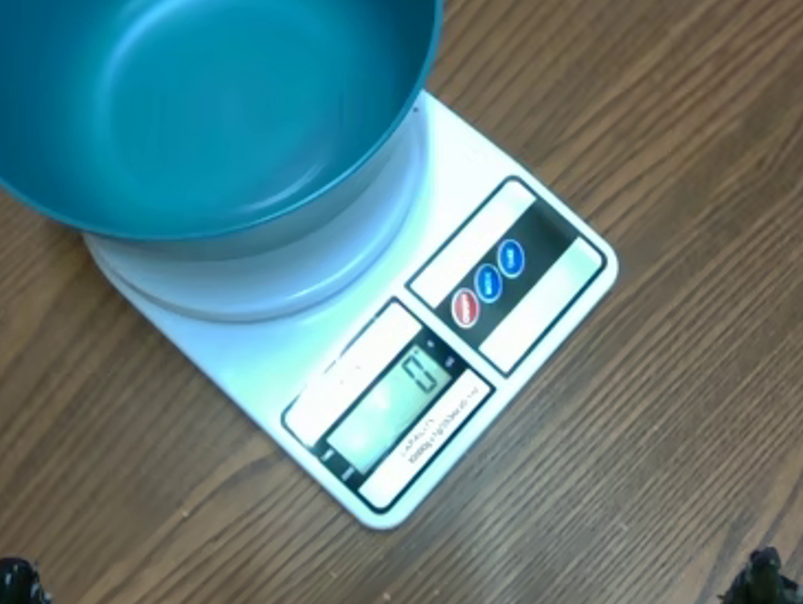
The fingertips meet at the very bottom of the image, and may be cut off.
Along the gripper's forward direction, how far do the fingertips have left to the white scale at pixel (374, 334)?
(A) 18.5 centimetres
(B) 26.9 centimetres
A
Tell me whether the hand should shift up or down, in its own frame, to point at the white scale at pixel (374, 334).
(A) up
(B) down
B
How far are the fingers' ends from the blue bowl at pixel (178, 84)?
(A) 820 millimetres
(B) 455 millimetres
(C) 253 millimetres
C
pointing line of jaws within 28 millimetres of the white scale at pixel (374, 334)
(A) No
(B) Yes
A
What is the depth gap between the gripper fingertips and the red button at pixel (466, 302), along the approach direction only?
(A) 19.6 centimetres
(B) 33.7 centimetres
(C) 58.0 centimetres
A
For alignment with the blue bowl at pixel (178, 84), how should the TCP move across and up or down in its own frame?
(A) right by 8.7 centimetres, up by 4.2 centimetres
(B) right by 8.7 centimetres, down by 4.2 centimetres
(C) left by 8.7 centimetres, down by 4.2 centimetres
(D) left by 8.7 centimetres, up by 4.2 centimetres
D
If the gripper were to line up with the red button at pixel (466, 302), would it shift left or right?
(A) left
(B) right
B
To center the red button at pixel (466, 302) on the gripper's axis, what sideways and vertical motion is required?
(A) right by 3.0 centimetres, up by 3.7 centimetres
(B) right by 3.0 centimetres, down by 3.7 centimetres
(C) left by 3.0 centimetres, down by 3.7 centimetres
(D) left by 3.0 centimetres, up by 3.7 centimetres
B
